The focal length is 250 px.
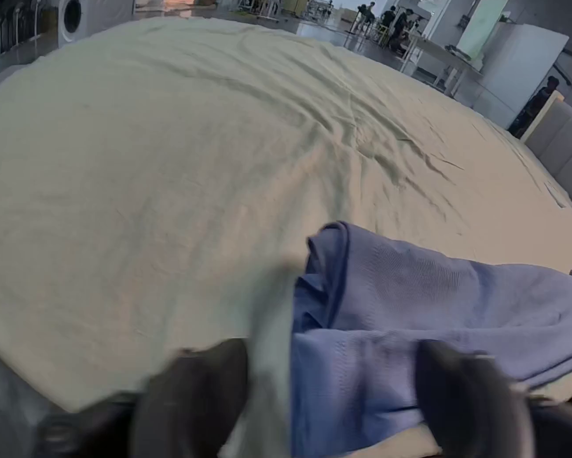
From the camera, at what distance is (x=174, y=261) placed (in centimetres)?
15.6

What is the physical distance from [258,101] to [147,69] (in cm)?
22.7

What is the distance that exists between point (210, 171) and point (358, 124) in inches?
8.89

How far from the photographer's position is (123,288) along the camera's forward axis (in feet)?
0.447

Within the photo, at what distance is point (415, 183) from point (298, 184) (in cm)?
14.7

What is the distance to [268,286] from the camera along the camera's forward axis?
0.156m

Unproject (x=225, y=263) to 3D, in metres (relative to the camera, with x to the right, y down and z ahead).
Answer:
(-0.040, 0.022, 0.163)

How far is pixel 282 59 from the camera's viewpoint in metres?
0.461

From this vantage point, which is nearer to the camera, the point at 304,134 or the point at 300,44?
the point at 304,134

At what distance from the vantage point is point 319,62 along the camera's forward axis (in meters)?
0.513

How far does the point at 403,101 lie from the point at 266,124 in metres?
0.407

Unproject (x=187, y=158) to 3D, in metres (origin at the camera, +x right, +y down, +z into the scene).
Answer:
(-0.091, -0.062, 0.214)

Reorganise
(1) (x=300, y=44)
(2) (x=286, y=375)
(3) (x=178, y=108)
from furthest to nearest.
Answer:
(1) (x=300, y=44) → (3) (x=178, y=108) → (2) (x=286, y=375)

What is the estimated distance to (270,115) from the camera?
28.5cm

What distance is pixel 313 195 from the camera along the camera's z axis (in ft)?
0.700

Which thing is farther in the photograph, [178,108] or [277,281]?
[178,108]

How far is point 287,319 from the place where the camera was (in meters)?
0.143

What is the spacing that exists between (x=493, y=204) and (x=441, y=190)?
0.415 feet

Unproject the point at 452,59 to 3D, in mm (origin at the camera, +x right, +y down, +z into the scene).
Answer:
(1986, -2208, 2203)

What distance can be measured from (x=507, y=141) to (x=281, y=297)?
1.102 m

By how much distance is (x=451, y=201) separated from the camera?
263mm

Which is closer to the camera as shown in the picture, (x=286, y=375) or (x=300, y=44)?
(x=286, y=375)

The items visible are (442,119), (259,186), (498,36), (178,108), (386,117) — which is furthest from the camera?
(498,36)
